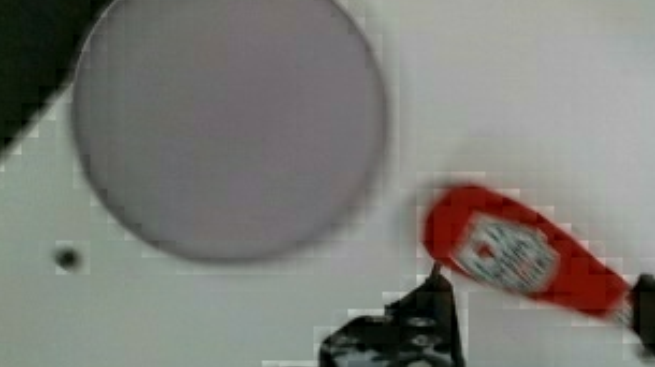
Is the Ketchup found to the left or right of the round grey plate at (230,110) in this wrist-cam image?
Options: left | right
right
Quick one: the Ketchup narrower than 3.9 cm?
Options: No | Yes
No
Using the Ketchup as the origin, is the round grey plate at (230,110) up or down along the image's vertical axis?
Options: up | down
up
